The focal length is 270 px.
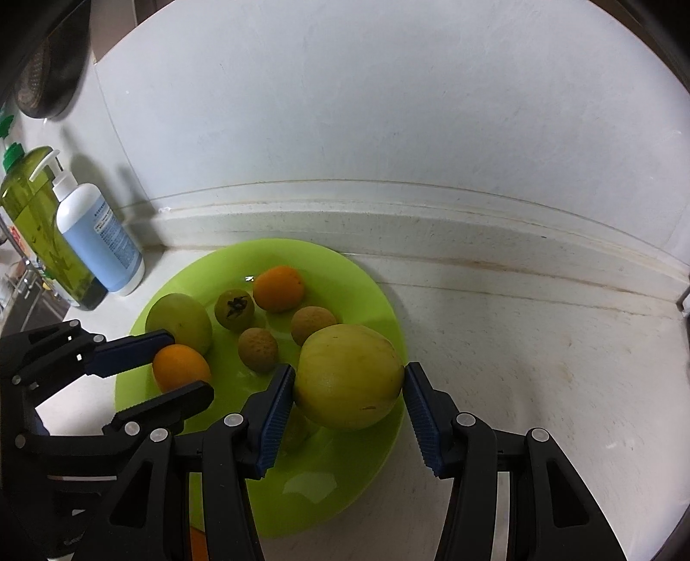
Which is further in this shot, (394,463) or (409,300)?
(409,300)

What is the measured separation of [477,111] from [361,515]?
25.1 centimetres

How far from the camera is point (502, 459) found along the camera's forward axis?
0.062 meters

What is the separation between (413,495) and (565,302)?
0.200 m

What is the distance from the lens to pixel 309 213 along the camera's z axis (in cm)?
20.2

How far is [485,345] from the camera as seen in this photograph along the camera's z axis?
167 mm

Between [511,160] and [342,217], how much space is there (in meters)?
0.136

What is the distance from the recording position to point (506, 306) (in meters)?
0.184

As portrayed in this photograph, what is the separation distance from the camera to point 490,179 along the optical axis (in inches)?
6.29

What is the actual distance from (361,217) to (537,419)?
19.5 cm

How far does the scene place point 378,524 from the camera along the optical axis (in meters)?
0.107

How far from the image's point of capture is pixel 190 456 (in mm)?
61

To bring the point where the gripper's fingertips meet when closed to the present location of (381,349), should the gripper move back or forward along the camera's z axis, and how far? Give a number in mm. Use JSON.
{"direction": "back", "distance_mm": 20}

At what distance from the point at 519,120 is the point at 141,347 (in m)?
0.266

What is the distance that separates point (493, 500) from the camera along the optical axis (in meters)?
0.042

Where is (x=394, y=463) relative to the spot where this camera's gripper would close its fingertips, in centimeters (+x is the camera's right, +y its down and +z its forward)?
(2.5, 5.9, 0.0)

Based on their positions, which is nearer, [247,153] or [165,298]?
[165,298]

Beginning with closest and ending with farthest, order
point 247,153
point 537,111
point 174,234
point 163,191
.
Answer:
point 537,111 → point 247,153 → point 163,191 → point 174,234

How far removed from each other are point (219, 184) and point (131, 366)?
0.556ft

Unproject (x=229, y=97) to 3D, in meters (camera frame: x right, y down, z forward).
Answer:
(-0.086, -0.142, 0.137)

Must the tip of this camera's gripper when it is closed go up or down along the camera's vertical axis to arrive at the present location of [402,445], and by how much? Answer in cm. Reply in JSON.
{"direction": "down", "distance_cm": 5.1}

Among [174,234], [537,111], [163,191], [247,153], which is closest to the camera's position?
[537,111]

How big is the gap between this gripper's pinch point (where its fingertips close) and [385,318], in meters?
0.047

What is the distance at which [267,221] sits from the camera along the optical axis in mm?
215

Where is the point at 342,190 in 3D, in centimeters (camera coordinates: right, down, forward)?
(-0.5, -8.2, 19.4)

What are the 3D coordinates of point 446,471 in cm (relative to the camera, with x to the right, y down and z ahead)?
(2.9, 5.2, 6.3)
